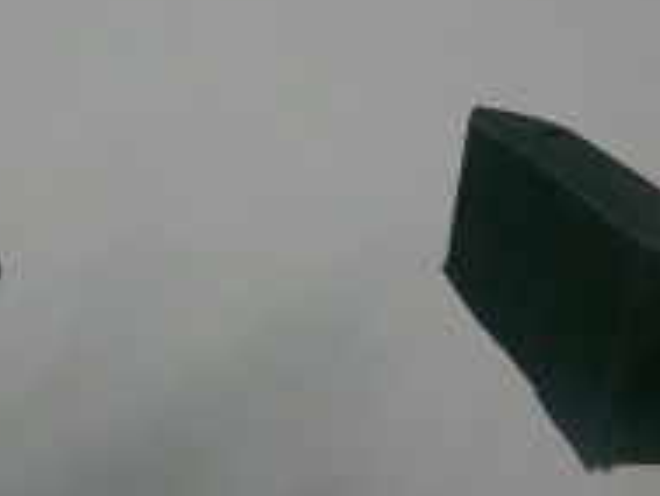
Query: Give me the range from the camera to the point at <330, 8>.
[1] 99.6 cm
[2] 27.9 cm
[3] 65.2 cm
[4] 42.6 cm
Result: [2]
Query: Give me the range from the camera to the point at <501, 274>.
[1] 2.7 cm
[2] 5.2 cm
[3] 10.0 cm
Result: [3]
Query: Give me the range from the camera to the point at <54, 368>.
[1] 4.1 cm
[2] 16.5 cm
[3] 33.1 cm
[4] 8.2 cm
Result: [2]
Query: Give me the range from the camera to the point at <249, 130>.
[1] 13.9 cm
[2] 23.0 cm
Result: [2]
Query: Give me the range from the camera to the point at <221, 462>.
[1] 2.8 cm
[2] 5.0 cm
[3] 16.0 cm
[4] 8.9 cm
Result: [3]
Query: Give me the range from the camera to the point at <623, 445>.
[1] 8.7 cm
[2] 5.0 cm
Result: [1]
